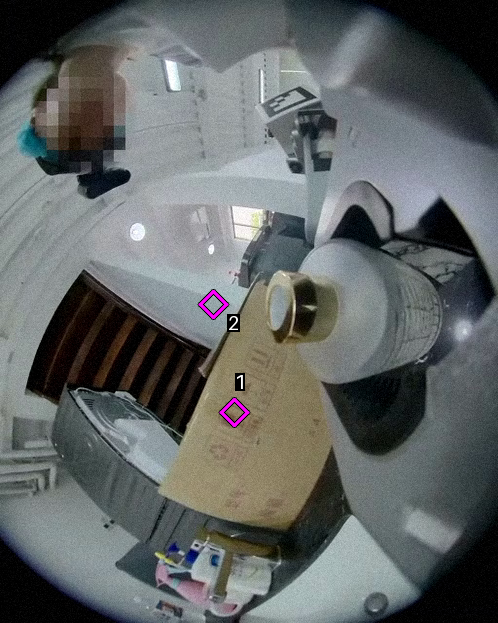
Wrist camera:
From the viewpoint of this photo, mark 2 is sixty-nine centimetres away.
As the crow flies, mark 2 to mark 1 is fifty-three centimetres.
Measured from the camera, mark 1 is twenty-three centimetres away.
